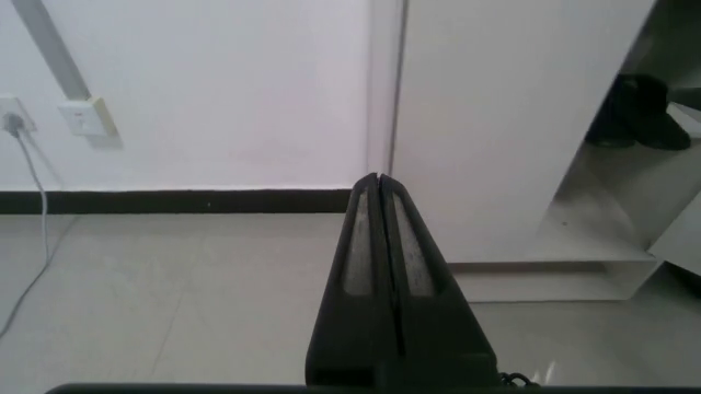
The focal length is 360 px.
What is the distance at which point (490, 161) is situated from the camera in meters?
0.49

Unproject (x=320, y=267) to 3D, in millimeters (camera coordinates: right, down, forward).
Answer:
(-59, 141, 778)

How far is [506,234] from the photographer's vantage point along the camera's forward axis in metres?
0.59

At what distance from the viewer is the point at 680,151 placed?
1.889 ft

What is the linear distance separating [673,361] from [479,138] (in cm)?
62.4

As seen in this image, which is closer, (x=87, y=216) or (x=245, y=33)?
(x=245, y=33)

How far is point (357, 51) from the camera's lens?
0.66 meters

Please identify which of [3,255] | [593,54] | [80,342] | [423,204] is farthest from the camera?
[3,255]

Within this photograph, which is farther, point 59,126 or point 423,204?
point 59,126

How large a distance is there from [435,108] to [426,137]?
0.133 feet

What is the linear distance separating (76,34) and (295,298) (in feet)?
2.09

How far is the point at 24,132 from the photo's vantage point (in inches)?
29.24

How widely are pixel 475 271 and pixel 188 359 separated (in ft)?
1.96

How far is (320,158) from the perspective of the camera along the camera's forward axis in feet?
2.63

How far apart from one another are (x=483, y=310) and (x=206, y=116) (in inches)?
27.64

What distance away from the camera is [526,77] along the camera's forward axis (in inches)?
16.24

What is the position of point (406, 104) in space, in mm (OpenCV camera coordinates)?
(72, -120, 428)

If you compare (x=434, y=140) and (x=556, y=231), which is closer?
(x=434, y=140)

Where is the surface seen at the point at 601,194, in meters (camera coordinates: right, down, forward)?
(0.542, -0.020, 0.742)

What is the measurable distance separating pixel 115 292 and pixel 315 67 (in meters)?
0.62

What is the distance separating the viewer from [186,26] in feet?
2.07

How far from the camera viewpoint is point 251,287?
743 millimetres

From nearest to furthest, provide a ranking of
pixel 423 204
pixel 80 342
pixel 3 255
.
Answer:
pixel 423 204 → pixel 80 342 → pixel 3 255
